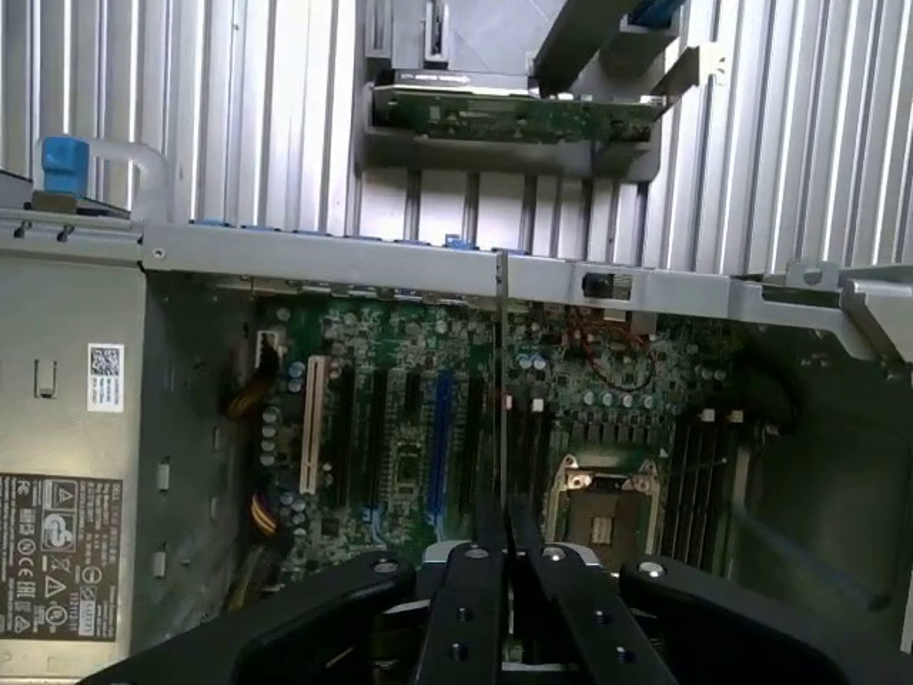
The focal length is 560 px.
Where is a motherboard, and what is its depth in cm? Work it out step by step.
Pixel: (375, 443)
Edge pixels: (257, 436), (668, 452)
Span in pixels = √((668 − 257)² + (452 − 436)²) = 411 px
Real span ≈ 27.2 cm
Depth = focal length × real span / span in pixels = 560 × 27.2 / 411 = 37.1 cm
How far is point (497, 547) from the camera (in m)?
0.112
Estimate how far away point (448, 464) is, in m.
0.370
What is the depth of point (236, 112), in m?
0.358
